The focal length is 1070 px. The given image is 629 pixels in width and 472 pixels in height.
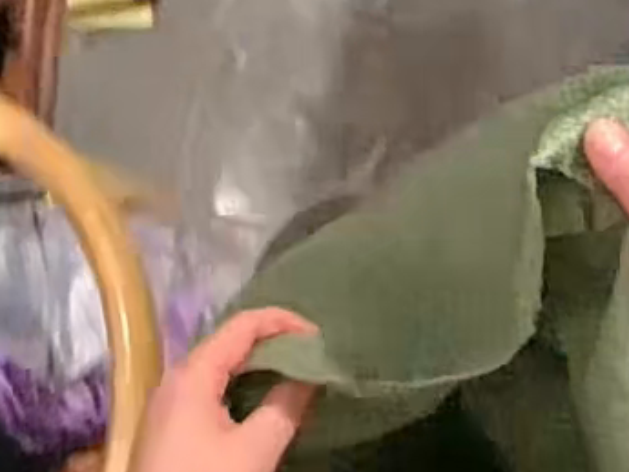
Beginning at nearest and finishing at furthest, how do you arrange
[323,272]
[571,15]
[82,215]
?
1. [323,272]
2. [82,215]
3. [571,15]

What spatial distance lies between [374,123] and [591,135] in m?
1.32

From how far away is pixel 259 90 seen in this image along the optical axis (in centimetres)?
173.4

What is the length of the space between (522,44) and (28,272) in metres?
0.92

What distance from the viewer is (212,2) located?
5.696 ft

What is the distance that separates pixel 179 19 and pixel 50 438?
2.747ft

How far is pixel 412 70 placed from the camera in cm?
172.1

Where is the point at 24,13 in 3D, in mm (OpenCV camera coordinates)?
(-317, -246, 1191)

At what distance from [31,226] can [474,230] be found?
0.73 metres

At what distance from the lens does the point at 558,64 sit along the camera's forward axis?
1686 mm

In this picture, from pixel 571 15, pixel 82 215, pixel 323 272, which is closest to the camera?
pixel 323 272

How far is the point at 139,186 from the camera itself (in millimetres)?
1691

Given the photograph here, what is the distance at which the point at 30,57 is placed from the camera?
1225 mm

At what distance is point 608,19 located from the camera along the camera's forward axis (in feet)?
5.53

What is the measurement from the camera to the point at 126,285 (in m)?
0.83

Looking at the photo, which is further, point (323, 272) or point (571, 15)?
point (571, 15)

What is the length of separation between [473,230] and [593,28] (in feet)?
4.19

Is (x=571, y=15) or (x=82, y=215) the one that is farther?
(x=571, y=15)

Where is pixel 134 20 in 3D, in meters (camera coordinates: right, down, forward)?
(-0.282, -0.339, 1.683)

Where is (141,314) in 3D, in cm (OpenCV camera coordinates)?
(-12.9, 5.7, 83.5)

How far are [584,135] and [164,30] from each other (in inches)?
54.24

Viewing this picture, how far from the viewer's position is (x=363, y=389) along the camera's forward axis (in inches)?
20.31
